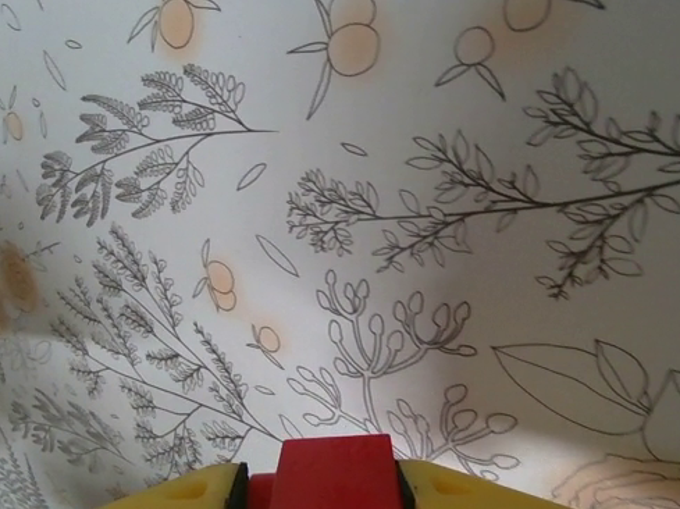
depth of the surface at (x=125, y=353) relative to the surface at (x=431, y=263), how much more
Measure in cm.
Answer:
7.3
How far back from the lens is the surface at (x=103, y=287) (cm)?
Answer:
17.2
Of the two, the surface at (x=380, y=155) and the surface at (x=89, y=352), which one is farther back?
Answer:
surface at (x=89, y=352)
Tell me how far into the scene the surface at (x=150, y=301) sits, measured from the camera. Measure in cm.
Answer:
15.8
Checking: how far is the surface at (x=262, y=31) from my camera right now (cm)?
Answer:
11.0
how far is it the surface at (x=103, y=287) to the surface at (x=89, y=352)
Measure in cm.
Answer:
3.4
